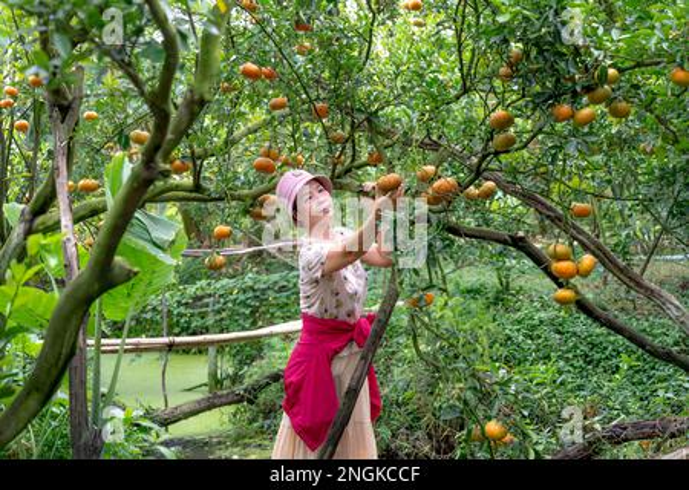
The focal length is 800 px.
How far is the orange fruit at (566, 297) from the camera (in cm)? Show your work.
Edges: (553, 296), (577, 296)
Physical size ~ 7.1 cm
Size in the image = 577 - 553 = 24 px
Distance = focal length * physical size / size in the image = 800 * 7.1 / 24 = 236.7 cm
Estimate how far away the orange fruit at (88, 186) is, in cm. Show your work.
Edges: (76, 185), (99, 185)
Physical size ~ 8.7 cm
Size in the image = 99 - 76 = 23 px
Distance = focal length * physical size / size in the image = 800 * 8.7 / 23 = 302.6 cm
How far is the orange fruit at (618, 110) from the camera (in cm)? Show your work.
Edges: (608, 109), (631, 109)
Physical size ~ 5.9 cm
Size in the image = 631 - 608 = 23 px
Distance = focal length * physical size / size in the image = 800 * 5.9 / 23 = 205.2 cm
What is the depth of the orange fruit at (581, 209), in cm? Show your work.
Edges: (570, 209), (593, 209)
Physical size ~ 6.9 cm
Size in the image = 593 - 570 = 23 px
Distance = focal length * physical size / size in the image = 800 * 6.9 / 23 = 240.0 cm
